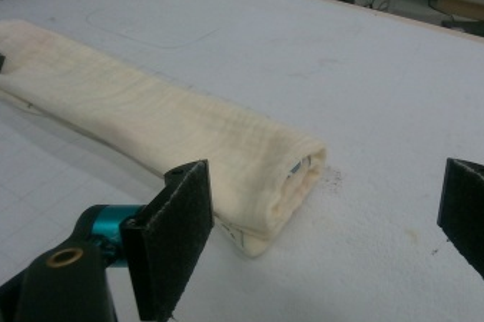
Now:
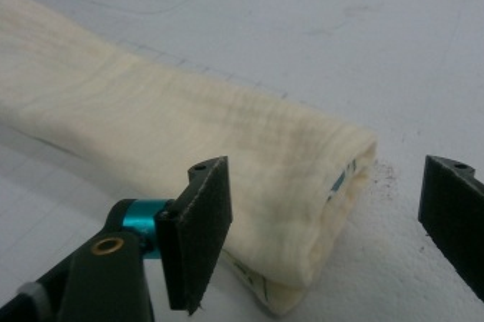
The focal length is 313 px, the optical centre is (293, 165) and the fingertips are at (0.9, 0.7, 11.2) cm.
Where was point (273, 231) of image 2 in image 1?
[250, 199]
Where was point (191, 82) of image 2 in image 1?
[200, 100]
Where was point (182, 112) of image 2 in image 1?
[192, 120]
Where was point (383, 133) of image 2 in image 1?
[336, 149]
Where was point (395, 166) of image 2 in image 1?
[342, 171]
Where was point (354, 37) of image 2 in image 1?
[324, 81]
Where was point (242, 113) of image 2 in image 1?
[236, 125]
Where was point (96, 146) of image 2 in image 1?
[130, 136]
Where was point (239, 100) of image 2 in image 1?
[234, 116]
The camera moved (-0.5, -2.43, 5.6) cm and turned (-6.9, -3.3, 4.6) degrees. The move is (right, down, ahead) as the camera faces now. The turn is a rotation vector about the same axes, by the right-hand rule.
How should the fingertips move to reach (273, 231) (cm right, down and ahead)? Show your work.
Same point in image 1: (250, 199)
Lens distortion: small
Without the rotation = (250, 199) rotated by (6.9, 3.3, -4.6) degrees = (270, 164)
Disparity in y = 164 − 231 = -67 px
Pixels from centre = 164 − 165 = -1 px
Depth = (focal length × move down − pixels from centre × move ahead) ÷ disparity = (313 × (-2.43) − (-1) × 5.6) ÷ (-67) = (-760.59 − (-5.6)) ÷ (-67) = -754.99 ÷ (-67) = 11.3 cm
Right of the camera = (x − centre x) × depth ÷ focal length = (273 − 293) × 11.3 ÷ 313 = -0.7 cm
Down from the camera = (y − centre y) × depth ÷ focal length = (231 − 165) × 11.3 ÷ 313 = 2.4 cm
From the fingertips = (right, down, depth) − fingertips = (-0.7, 2.4, 11.3) − (0.9, 0.7, 11.2) = (-1.6, 1.7, 0.1) cm
Between the fingers? maybe
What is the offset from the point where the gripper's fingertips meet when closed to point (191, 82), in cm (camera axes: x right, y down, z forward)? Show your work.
Same point in image 1: (200, 100)
Lens distortion: small
Without the rotation = (200, 100) rotated by (6.9, 3.3, -4.6) degrees = (210, 68)
Disparity in x = 210 − 191 = 19 px
Pixels from centre = 210 − 293 = -83 px
Depth = (focal length × move right − pixels from centre × move ahead) ÷ disparity = (313 × (-0.5) − (-83) × 5.6) ÷ 19 = (-156.5 − (-464.8)) ÷ 19 = 308.3 ÷ 19 = 16.2 cm
Right of the camera = (x − centre x) × depth ÷ focal length = (191 − 293) × 16.2 ÷ 313 = -5.3 cm
Down from the camera = (y − centre y) × depth ÷ focal length = (82 − 165) × 16.2 ÷ 313 = -4.3 cm
From the fingertips = (right, down, depth) − fingertips = (-5.3, -4.3, 16.2) − (0.9, 0.7, 11.2) = (-6.2, -5.0, 5.0) cm
Between the fingers? no
